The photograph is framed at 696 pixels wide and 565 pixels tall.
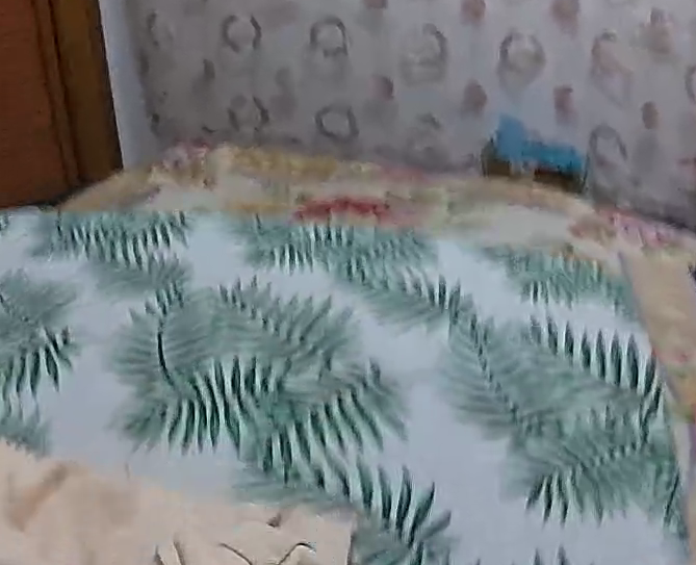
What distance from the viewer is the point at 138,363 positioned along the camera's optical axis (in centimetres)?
37.7

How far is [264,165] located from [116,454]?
1331 millimetres

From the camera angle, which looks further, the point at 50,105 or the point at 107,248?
the point at 50,105

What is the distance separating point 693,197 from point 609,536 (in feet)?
6.76

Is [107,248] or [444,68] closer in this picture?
[107,248]

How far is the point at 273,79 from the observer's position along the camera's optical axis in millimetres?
2289

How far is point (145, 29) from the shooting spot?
2.31 m

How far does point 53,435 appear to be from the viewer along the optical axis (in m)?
0.31

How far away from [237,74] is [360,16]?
1.682ft

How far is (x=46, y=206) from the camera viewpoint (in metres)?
1.35

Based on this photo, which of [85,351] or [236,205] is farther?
[236,205]

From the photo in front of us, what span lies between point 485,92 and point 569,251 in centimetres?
106.5

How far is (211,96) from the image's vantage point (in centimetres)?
238.0

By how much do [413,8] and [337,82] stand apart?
0.39 meters

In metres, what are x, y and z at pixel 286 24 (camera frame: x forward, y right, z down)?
(2.182, -0.179, -0.931)

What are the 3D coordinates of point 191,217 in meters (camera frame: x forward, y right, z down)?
(0.579, -0.138, -0.061)

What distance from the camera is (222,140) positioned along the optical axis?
2.44 metres

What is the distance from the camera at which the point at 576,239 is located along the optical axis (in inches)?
50.18

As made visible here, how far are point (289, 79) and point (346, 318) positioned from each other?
2.02m

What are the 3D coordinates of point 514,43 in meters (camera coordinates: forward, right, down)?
(2.007, 0.562, -0.813)

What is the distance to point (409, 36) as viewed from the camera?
209.6 cm

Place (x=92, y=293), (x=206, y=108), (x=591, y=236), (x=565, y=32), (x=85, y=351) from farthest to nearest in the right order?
(x=206, y=108)
(x=565, y=32)
(x=591, y=236)
(x=92, y=293)
(x=85, y=351)

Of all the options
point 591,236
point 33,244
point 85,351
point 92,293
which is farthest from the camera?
point 591,236
